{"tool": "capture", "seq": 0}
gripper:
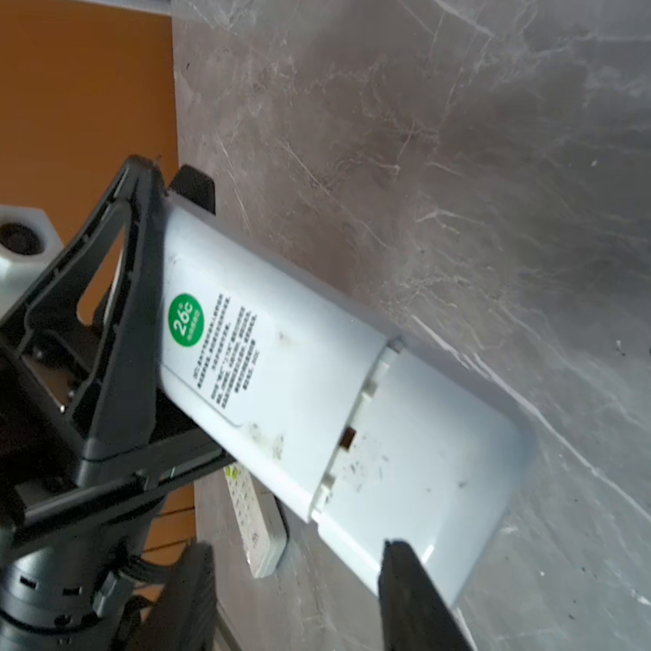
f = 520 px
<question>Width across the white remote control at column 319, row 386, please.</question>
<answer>Roughly 5.2 centimetres.</answer>
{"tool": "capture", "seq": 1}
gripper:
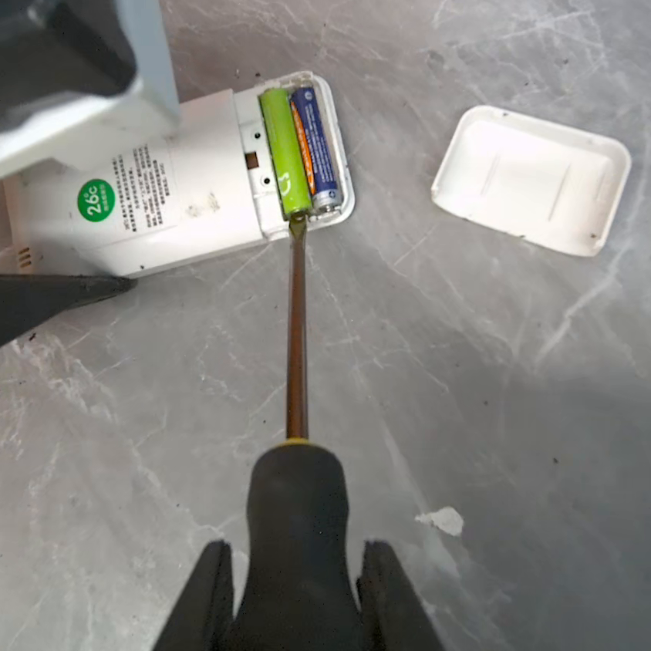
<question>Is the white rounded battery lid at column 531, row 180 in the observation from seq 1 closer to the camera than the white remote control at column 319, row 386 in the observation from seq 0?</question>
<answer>No.</answer>
